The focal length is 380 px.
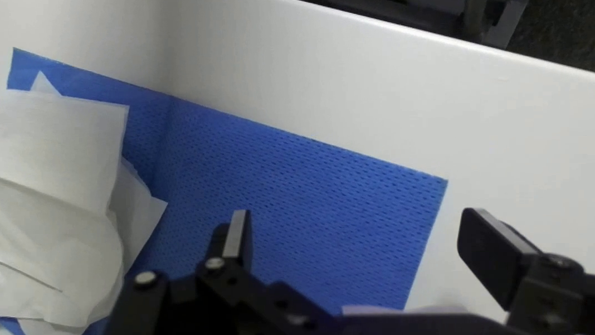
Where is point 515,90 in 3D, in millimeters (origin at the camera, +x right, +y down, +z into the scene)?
(107, -38, 195)

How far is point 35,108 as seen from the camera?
28.6cm

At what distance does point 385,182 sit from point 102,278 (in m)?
0.209

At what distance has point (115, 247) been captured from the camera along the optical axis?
0.261m

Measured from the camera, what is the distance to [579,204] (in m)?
0.185

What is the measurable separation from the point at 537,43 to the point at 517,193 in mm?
987

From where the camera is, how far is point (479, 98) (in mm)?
201

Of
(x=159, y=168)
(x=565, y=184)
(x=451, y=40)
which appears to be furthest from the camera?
(x=159, y=168)

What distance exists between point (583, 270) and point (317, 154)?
14.4 centimetres

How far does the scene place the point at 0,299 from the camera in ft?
1.063

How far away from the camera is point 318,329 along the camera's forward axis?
8.0cm

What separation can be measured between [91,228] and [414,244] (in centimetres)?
21.9

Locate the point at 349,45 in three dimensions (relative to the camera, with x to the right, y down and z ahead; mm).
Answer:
(30, -71, 226)

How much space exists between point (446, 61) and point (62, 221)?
28.4 cm

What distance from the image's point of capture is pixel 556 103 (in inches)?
7.43

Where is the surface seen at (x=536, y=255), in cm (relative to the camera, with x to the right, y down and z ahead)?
(7.3, 2.7, 11.9)

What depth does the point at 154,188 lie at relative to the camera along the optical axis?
274 millimetres

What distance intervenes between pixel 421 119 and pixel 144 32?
21.0cm

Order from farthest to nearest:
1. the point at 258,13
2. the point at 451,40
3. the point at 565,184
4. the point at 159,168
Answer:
1. the point at 159,168
2. the point at 258,13
3. the point at 451,40
4. the point at 565,184

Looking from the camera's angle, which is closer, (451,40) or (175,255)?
(451,40)

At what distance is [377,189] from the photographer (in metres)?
0.218

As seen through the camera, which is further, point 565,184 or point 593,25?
point 593,25

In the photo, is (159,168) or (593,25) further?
(593,25)
